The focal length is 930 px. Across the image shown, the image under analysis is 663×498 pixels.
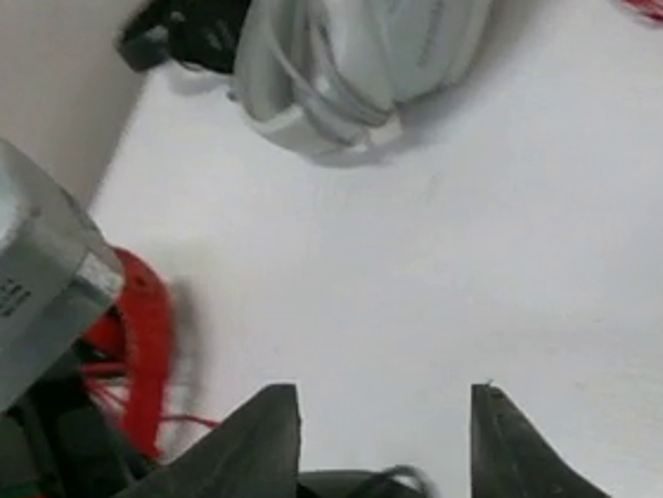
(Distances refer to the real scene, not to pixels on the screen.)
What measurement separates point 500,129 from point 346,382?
0.526 feet

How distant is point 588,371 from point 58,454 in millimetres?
269

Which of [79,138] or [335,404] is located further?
[79,138]

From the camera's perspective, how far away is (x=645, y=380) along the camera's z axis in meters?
0.379

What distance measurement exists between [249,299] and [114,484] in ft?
1.307

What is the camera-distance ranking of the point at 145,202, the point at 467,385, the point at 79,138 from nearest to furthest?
the point at 467,385 < the point at 145,202 < the point at 79,138

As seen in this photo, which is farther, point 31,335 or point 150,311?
point 150,311

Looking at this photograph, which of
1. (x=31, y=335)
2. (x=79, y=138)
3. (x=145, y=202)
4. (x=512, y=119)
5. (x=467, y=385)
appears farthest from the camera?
(x=79, y=138)

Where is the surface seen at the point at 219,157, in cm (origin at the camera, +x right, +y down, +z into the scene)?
(-8.0, -6.5, 68.7)

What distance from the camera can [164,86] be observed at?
793mm

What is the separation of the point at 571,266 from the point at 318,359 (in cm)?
16.1

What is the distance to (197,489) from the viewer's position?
3.88 inches

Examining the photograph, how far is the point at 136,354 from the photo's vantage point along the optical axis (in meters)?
0.572

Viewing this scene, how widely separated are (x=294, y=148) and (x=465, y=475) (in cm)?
24.0

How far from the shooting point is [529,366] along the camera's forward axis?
423mm

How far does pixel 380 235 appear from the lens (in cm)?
53.2

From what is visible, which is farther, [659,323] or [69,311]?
[659,323]

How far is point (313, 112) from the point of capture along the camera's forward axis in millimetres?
531

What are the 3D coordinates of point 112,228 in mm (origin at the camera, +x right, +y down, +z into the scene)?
(-171, -15, 752)

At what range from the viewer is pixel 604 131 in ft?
1.481

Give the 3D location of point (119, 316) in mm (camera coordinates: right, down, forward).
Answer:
(-130, 42, 587)

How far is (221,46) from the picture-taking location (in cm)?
68.3

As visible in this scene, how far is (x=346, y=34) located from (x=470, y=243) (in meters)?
0.129
